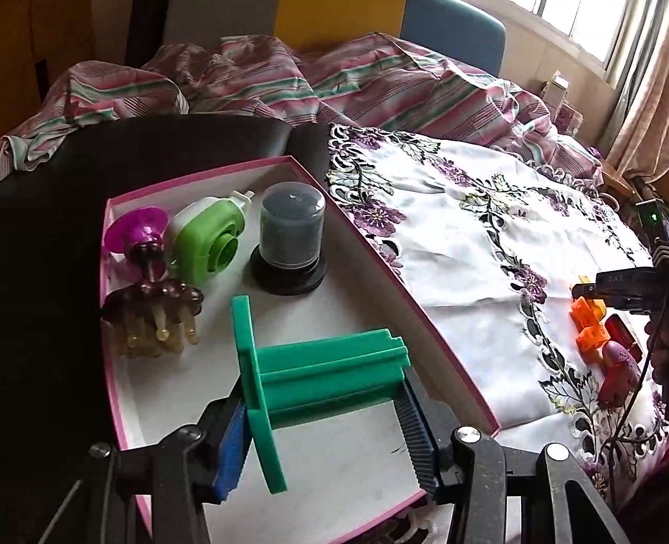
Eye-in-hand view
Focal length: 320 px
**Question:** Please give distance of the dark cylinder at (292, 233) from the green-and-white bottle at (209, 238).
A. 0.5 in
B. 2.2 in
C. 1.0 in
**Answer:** B

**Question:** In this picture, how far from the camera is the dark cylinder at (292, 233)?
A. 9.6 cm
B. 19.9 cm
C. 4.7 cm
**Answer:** B

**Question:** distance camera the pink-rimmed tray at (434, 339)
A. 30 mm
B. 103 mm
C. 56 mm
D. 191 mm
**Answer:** D

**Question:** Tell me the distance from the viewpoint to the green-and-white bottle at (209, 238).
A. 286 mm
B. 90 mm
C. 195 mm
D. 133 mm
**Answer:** C

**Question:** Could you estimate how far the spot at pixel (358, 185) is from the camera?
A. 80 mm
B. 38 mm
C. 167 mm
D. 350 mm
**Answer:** D

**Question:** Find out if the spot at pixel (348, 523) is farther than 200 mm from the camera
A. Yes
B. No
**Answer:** B

